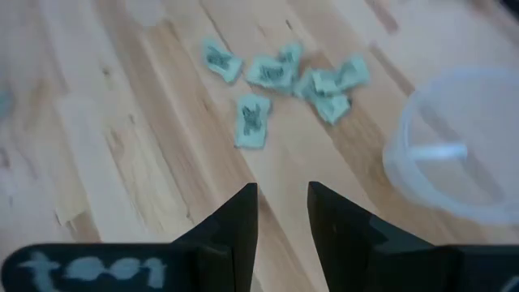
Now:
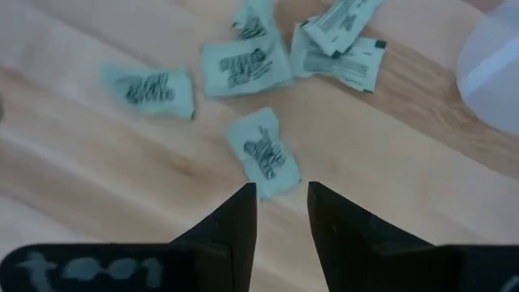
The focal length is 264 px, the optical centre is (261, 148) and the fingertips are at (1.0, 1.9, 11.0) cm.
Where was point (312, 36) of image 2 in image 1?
[314, 78]
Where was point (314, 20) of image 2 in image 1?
[319, 71]
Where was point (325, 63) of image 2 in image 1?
[313, 95]
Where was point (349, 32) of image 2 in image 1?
[336, 86]
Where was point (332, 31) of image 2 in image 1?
[326, 81]
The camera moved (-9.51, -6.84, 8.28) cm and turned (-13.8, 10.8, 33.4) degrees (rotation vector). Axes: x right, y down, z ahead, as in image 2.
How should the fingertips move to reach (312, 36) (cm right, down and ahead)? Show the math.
Match in image 1: (314, 78)
Lens distortion: small
Corrected for the turn = (314, 78) rotated by (13.8, -10.8, -33.4) degrees = (198, 2)
Disparity in x = 198 - 312 = -114 px
Pixels from centre = 198 - 261 = -63 px
Depth = (focal length * move right - pixels from centre * move ahead) / disparity = (264 * (-9.51) - (-63) * 8.28) / (-114) = (-2510.64 - (-521.64)) / (-114) = -1989 / (-114) = 17.4 cm
Right of the camera = (x - centre x) * depth / focal length = (312 - 261) * 17.4 / 264 = 3.4 cm
Down from the camera = (y - centre y) * depth / focal length = (36 - 148) * 17.4 / 264 = -7.4 cm
Offset = (right, down, depth) - fingertips = (3.4, -7.4, 17.4) - (1.0, 1.9, 11.0) = (2.4, -9.3, 6.4) cm
Between the fingers? no
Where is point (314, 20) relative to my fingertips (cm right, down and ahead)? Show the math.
Match in image 1: (319, 71)
Lens distortion: small
Corrected for the turn = (319, 71) rotated by (13.8, -10.8, -33.4) degrees = (198, -8)
Disparity in x = 198 - 314 = -116 px
Pixels from centre = 198 - 261 = -63 px
Depth = (focal length * move right - pixels from centre * move ahead) / disparity = (264 * (-9.51) - (-63) * 8.28) / (-116) = (-2510.64 - (-521.64)) / (-116) = -1989 / (-116) = 17.1 cm
Right of the camera = (x - centre x) * depth / focal length = (314 - 261) * 17.1 / 264 = 3.4 cm
Down from the camera = (y - centre y) * depth / focal length = (20 - 148) * 17.1 / 264 = -8.3 cm
Offset = (right, down, depth) - fingertips = (3.4, -8.3, 17.1) - (1.0, 1.9, 11.0) = (2.4, -10.2, 6.1) cm
Between the fingers? no
